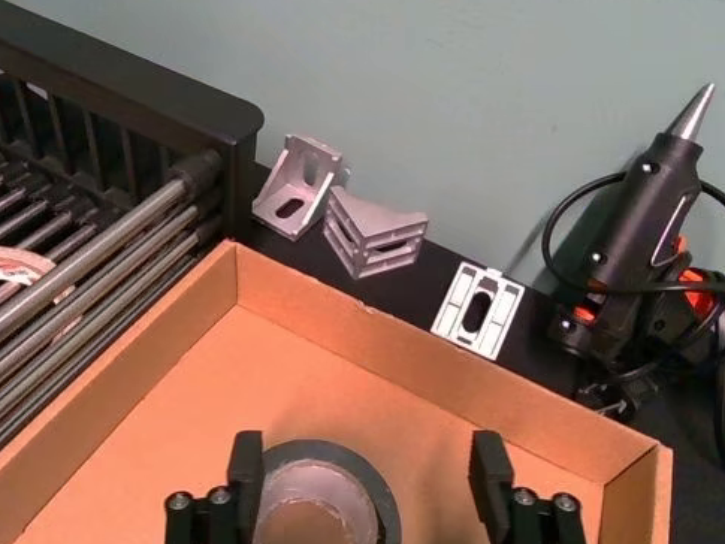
the silver tape @ 359,473 depth (from camera) = 20.8cm.
lens-to-black glue gun @ 649,206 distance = 24.4cm.
range offset the brown box @ 284,386 behind the point at 115,380 = 4.3cm.
depth reading for the point at 317,289 = 25.7cm.
